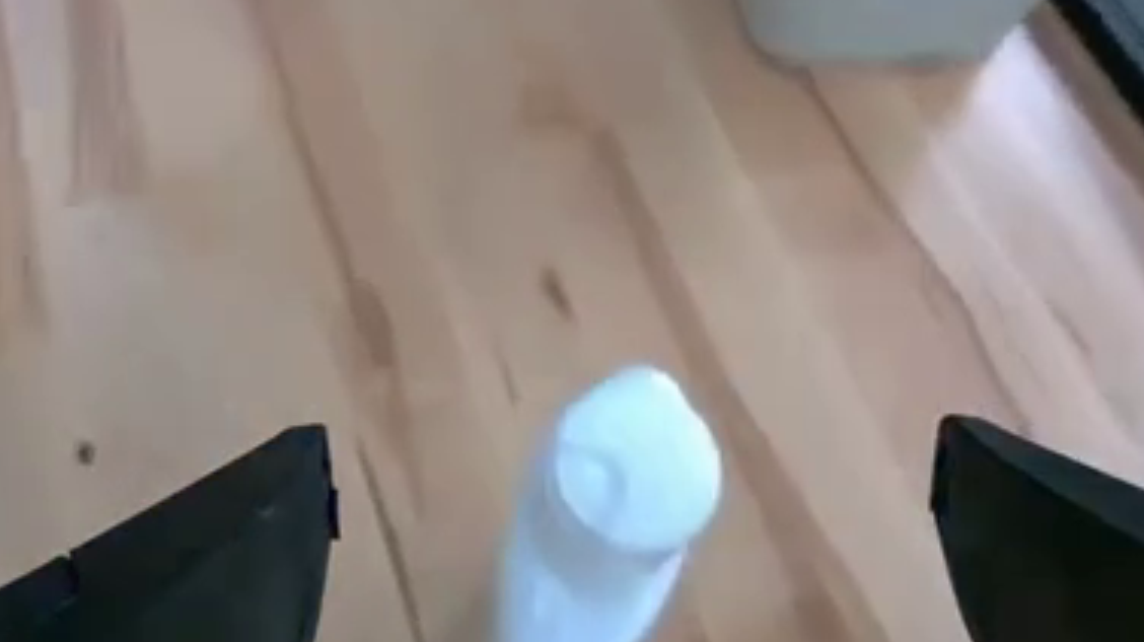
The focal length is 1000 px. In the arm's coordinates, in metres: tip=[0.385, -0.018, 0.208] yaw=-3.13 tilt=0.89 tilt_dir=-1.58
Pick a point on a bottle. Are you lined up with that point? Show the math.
Bottle: pixel (622, 482)
Going straight down, the gripper lands at: (618, 601)
Gap right in the picture ≈ -0.001 m
Gap up in the picture ≈ 0.013 m
Picture right, in the arm's axes = (cos(yaw), sin(yaw)) = (cos(-3.13), sin(-3.13)) = (-1.000, -0.012)
Picture up, in the arm's axes = (-sin(yaw), cos(yaw)) = (0.012, -1.000)
Move = gap right × picture right + gap up × picture up = -0.001 × (-1.000, -0.012) + 0.013 × (0.012, -1.000) = (0.001, -0.013) m
Goal = tip + move = (0.385, -0.018) + (0.001, -0.013) = (0.386, -0.031) m
Distance to move = √(0.001² + (-0.013)²) = 0.013 m
Lined up (within 0.02 m)? 0.013 < 0.02, so yes
